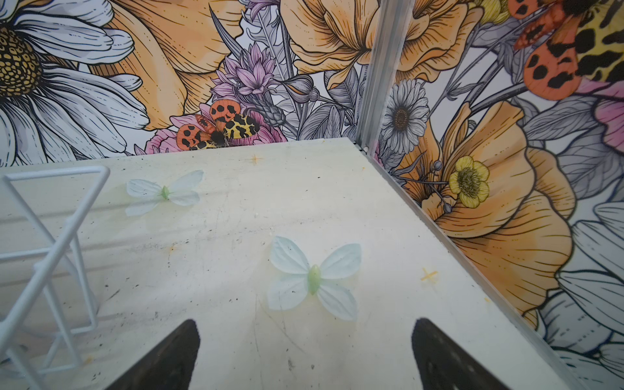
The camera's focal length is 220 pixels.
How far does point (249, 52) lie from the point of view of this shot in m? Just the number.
0.355
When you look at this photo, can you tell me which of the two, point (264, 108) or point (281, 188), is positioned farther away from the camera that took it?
point (264, 108)
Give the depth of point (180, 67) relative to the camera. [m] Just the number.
0.341
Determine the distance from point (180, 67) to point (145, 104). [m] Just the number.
0.083
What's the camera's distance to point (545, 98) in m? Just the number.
0.212
